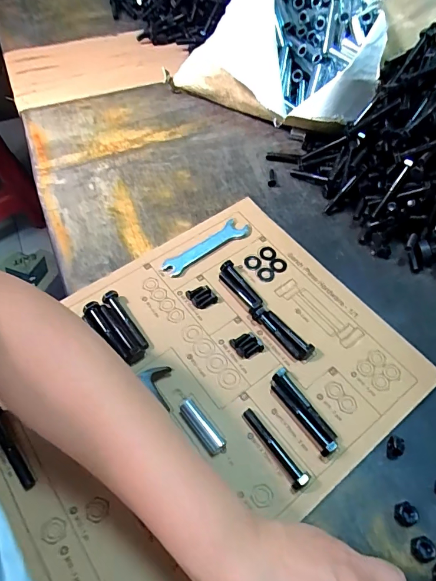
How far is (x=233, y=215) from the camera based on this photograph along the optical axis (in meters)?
0.49

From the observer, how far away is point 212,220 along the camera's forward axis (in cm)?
48.5

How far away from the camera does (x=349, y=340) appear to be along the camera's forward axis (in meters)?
0.41

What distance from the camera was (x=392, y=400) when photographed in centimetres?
37.4

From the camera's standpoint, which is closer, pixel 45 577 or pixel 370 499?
pixel 45 577

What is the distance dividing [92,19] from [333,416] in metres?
0.83

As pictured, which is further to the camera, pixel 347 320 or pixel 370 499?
pixel 347 320

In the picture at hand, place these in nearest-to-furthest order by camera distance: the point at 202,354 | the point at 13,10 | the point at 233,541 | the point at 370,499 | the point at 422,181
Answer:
1. the point at 233,541
2. the point at 370,499
3. the point at 202,354
4. the point at 422,181
5. the point at 13,10

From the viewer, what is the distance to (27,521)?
31.0 centimetres

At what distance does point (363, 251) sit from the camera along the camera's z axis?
481 millimetres

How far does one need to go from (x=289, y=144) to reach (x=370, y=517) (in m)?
0.47

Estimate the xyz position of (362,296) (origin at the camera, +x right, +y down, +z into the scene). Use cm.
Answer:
(16.1, 0.7, 44.2)

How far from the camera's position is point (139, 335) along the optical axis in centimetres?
39.6

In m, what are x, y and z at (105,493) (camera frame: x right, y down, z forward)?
(-0.091, 0.165, 0.322)

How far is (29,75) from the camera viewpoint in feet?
2.06

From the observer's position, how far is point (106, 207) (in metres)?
0.50

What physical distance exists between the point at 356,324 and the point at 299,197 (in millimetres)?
189

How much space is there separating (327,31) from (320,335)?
451mm

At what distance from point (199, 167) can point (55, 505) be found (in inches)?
16.63

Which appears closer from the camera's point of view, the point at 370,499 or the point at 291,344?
the point at 370,499

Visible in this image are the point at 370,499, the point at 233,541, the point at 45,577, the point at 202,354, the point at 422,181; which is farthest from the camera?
the point at 422,181

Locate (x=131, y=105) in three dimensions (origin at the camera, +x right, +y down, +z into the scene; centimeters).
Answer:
(-13.3, -28.5, 60.7)

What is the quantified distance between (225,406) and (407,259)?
279 millimetres
